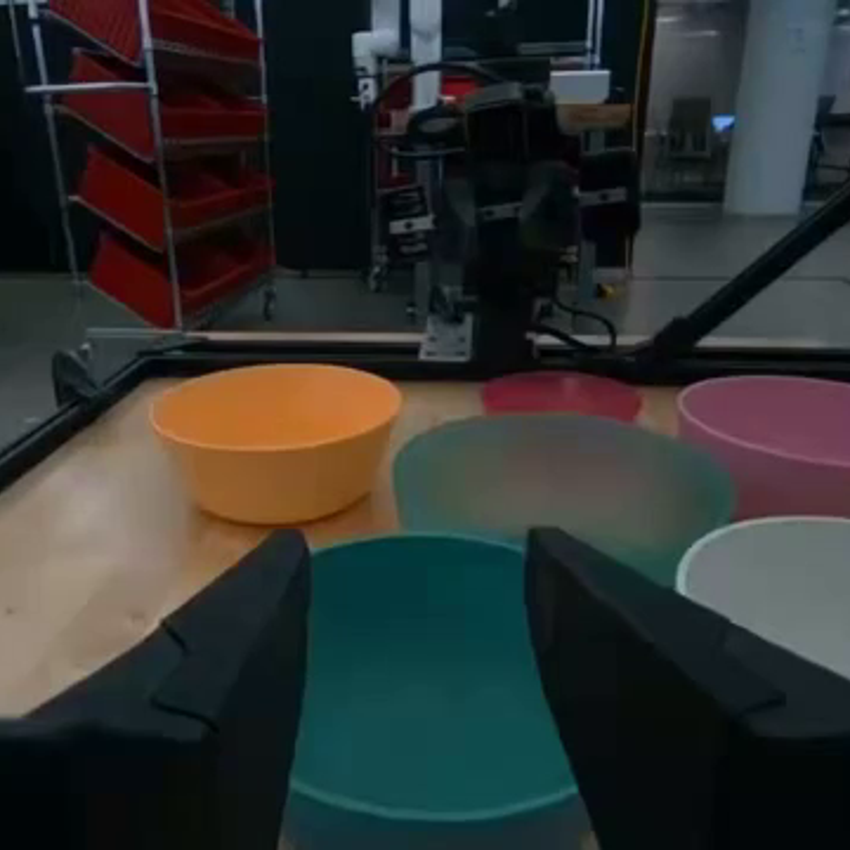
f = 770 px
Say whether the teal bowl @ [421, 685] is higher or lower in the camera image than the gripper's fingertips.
lower
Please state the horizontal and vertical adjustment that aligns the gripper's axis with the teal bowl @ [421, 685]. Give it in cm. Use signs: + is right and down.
1.5, 15.1
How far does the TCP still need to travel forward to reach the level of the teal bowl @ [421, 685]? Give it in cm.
16.6
